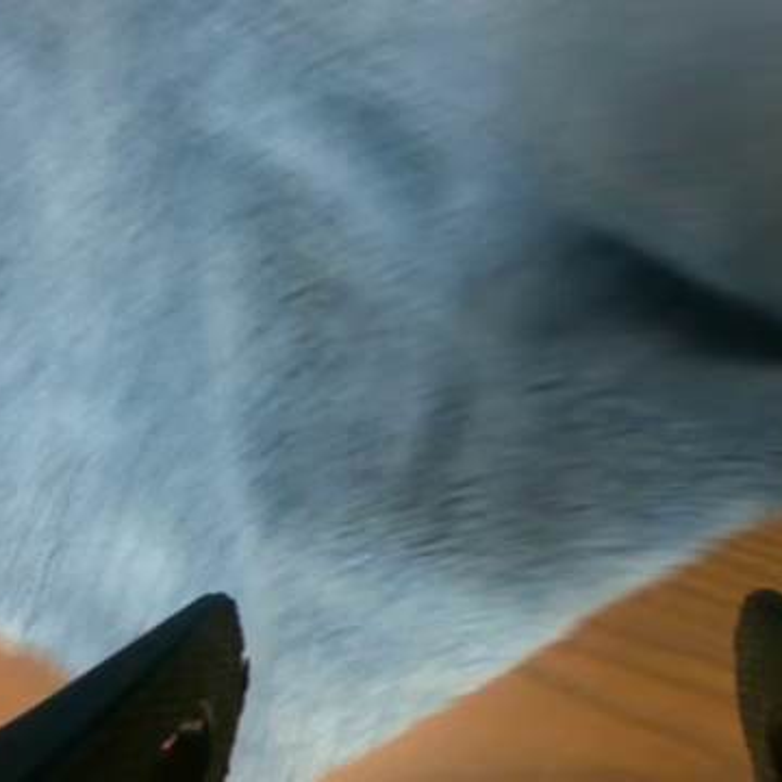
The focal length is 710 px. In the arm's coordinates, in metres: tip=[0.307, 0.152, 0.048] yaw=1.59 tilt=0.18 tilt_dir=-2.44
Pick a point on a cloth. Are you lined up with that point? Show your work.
Cloth: at (352, 311)
Spot straight below the gripper: (513, 471)
Error right in the image ≈ -0.034 m
Error up in the image ≈ 0.033 m
Image right, in the arm's axes = (cos(yaw), sin(yaw)) = (cos(1.59), sin(1.59)) = (-0.019, 1.000)
Image up, in the arm's axes = (-sin(yaw), cos(yaw)) = (-1.000, -0.019)
Move = error right × image right + error up × image up = -0.034 × (-0.019, 1.000) + 0.033 × (-1.000, -0.019) = (-0.032, -0.035) m
Goal = tip + move = (0.307, 0.152) + (-0.032, -0.035) = (0.275, 0.117) m
Length of the move = √((-0.032)² + (-0.035)²) = 0.047 m
Lined up (within 0.02 m)? 0.047 ≥ 0.02, so no
